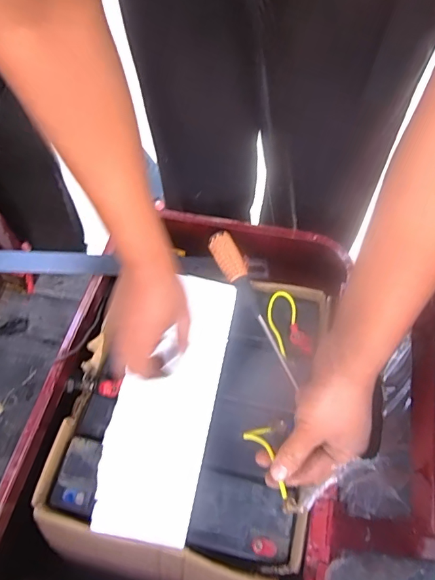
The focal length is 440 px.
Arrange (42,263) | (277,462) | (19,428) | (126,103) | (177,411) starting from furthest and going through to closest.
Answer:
(19,428) → (42,263) → (177,411) → (277,462) → (126,103)

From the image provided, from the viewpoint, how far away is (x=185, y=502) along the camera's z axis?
17.54 inches

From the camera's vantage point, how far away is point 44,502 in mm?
457

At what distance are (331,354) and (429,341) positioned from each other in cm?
7.6

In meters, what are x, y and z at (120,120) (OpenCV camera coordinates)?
(-0.073, -0.128, 0.333)

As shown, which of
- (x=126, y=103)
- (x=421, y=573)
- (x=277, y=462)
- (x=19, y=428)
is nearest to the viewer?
(x=421, y=573)

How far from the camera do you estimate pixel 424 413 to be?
1.044 ft

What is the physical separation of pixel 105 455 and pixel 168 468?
6.8 cm

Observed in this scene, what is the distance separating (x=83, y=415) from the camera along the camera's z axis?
52.1 centimetres

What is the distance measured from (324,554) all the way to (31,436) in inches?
12.16

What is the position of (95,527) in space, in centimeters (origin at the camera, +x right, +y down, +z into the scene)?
(-12.1, 23.5, 42.8)

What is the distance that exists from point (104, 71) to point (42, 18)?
53 millimetres

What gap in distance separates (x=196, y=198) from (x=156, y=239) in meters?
0.250

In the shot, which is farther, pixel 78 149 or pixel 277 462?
pixel 277 462

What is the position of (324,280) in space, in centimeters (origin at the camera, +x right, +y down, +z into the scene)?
(14.2, -1.3, 57.8)

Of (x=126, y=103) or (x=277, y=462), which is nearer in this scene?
(x=126, y=103)

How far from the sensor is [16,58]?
26.9 cm

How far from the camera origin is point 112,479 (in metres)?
0.449

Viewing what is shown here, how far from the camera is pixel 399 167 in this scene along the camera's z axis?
0.328 metres

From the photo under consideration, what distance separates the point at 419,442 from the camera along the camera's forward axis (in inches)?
12.30

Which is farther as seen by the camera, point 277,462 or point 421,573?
point 277,462

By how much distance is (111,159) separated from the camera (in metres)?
0.346

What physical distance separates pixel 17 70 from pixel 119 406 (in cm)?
34.0
